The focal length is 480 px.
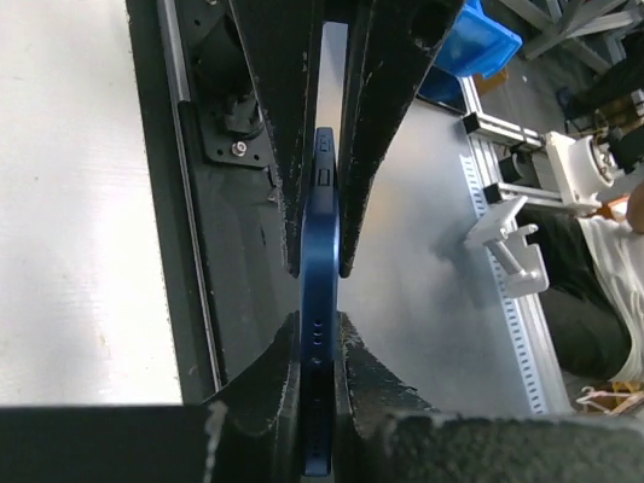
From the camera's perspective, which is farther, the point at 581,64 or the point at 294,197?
the point at 581,64

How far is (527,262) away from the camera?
704 mm

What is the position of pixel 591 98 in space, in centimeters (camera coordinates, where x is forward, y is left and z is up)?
(398.5, -225.2, 119.4)

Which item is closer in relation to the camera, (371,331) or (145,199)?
(145,199)

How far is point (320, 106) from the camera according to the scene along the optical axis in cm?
56.9

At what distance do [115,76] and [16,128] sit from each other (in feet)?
0.33

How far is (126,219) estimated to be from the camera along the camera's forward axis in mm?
375

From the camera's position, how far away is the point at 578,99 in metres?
4.08

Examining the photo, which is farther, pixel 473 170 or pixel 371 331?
pixel 473 170

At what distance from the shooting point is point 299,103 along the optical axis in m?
0.12

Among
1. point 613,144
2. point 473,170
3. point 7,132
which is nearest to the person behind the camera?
point 7,132

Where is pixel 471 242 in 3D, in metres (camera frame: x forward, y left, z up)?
(0.693, -0.219, -0.001)

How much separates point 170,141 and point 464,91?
583 mm

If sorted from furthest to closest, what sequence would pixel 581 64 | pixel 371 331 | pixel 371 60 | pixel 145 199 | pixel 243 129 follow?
1. pixel 581 64
2. pixel 371 331
3. pixel 243 129
4. pixel 145 199
5. pixel 371 60

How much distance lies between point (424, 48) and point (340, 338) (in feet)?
0.23

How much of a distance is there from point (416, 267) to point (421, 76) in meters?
0.50

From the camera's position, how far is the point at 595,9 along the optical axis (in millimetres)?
3626

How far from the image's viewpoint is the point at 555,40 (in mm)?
3847

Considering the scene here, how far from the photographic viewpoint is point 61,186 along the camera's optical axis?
0.35 meters

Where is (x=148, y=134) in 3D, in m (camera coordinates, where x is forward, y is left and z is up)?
(0.414, 0.150, 0.092)

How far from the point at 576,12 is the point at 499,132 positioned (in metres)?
3.64

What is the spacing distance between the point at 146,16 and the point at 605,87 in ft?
14.34

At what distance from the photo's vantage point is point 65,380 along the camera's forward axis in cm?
30.9
